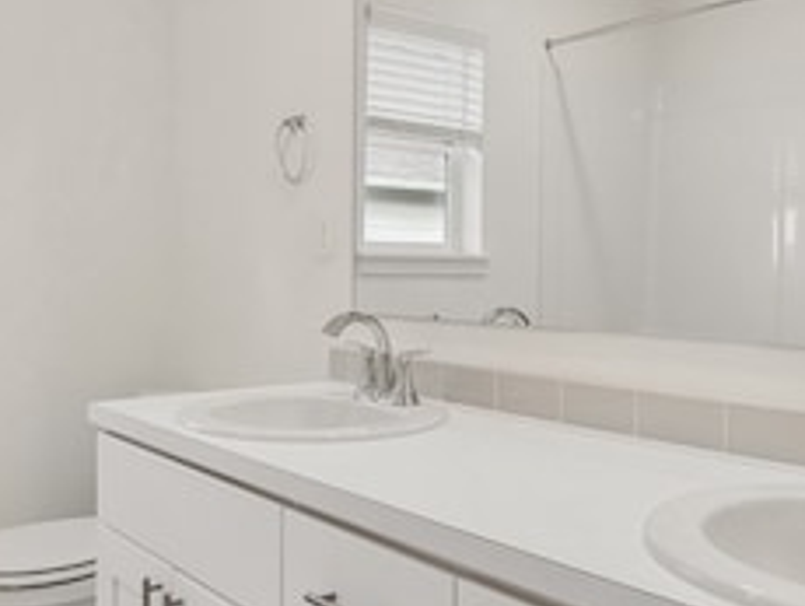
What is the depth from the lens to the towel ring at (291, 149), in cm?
222.9
